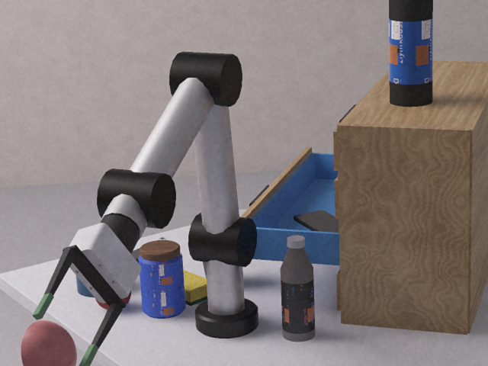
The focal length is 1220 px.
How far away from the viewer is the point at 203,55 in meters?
1.96

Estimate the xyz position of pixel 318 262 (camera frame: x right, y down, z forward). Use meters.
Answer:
(0.131, 0.140, 2.140)

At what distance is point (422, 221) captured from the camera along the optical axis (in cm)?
203.4

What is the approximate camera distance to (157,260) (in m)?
2.15

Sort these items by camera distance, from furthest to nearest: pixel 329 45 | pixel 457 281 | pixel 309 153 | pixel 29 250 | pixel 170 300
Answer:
pixel 329 45 > pixel 29 250 > pixel 309 153 > pixel 170 300 > pixel 457 281

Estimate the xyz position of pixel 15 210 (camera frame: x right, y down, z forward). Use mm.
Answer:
(-939, 111, 4996)

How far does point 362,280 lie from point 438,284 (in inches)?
5.18

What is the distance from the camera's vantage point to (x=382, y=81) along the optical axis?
7.618ft

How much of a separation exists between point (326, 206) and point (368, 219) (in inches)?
14.66

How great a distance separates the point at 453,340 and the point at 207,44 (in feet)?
10.76

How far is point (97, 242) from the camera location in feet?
5.65

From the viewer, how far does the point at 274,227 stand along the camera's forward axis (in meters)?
2.32

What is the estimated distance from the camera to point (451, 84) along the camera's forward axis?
2279 millimetres

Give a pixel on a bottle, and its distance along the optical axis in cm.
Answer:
(297, 292), 204.5 cm

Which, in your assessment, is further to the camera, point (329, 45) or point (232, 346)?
point (329, 45)

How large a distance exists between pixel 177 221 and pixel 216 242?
8.931 feet

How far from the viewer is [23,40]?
201.56 inches

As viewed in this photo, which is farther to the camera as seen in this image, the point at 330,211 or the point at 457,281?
the point at 330,211
